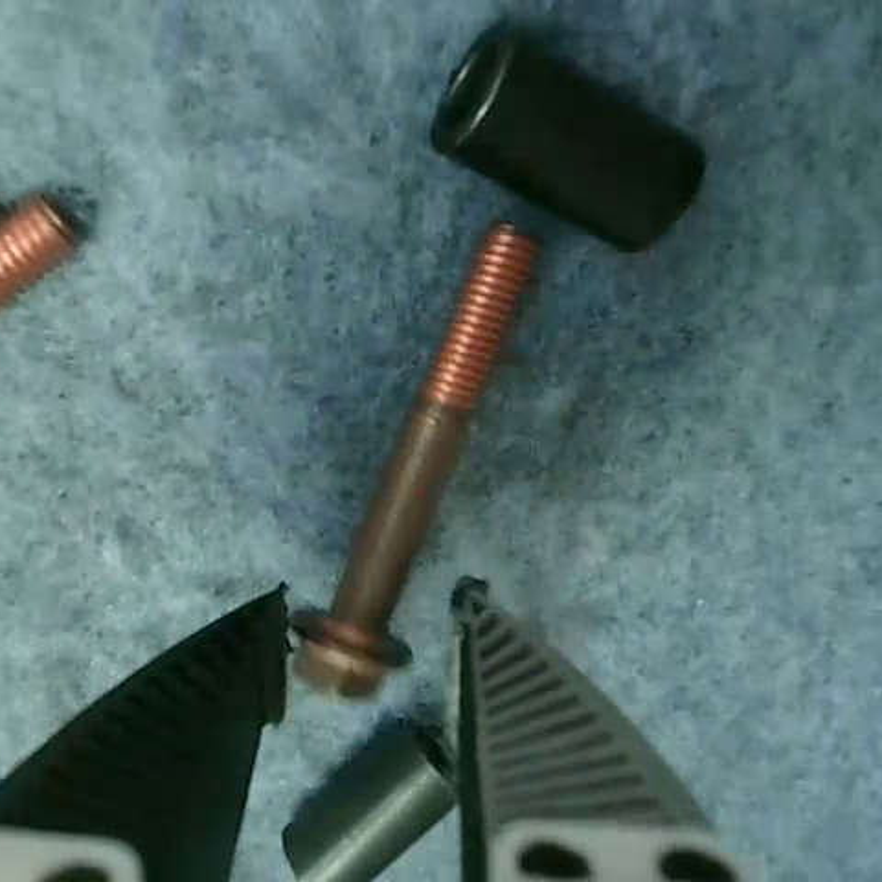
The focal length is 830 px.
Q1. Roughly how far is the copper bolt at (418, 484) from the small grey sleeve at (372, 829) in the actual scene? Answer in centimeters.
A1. 7.3

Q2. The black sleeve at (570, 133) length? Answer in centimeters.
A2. 3.5

